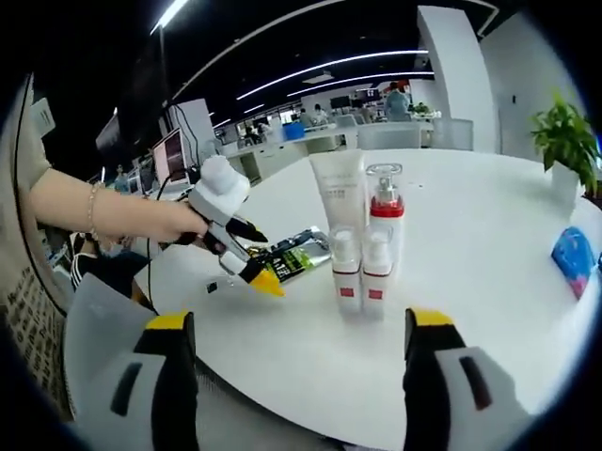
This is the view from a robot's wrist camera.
Depth check: is the tall tube at <340, 193> in front of the spot at pixel <309, 212> from the camera's point of view?
Answer:
Yes
hey which is further back, the pump bottle at <384, 201> or the spot at pixel <293, 288>
Answer:
The spot at pixel <293, 288>, I'd say.
Give me the depth of the spot at pixel <363, 332>. Round it.
Answer:
That's 20 centimeters.
If I'm looking through this camera, how far away is the spot at pixel <400, 95>? Round it.
Answer:
About 294 centimeters.
Distance, the pump bottle at <384, 201> to the tall tube at <340, 193>? Round it.
Answer:
Roughly 5 centimeters.
